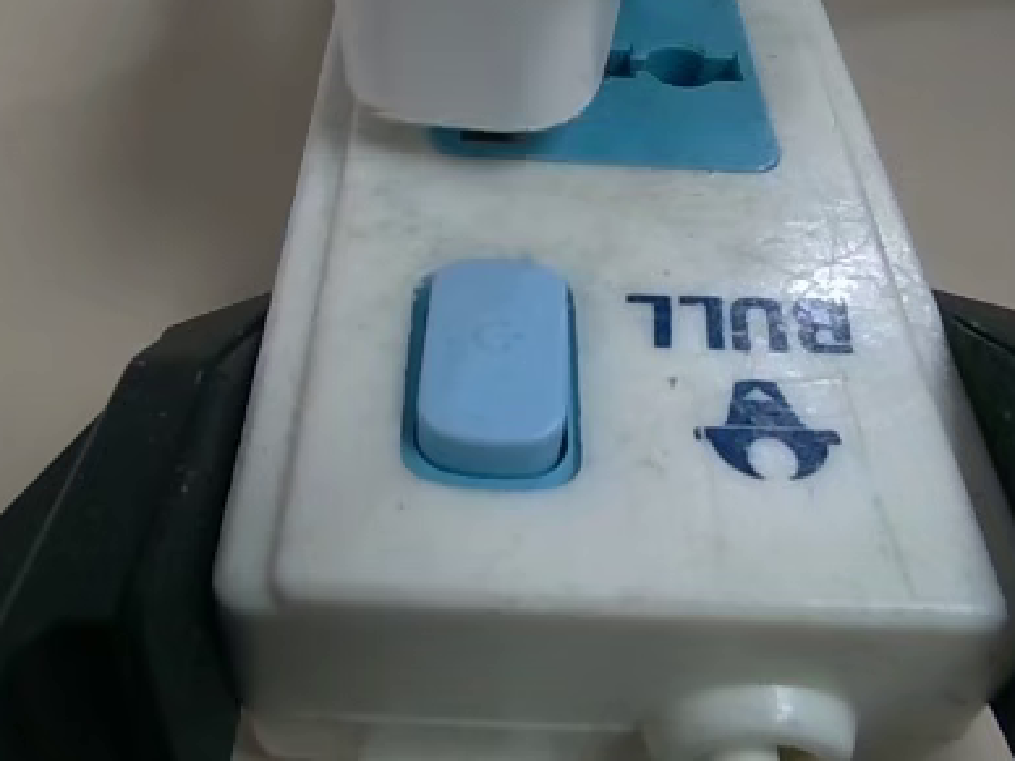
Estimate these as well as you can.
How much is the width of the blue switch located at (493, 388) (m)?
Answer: 0.012 meters
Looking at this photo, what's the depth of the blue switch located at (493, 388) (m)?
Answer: 0.077 meters
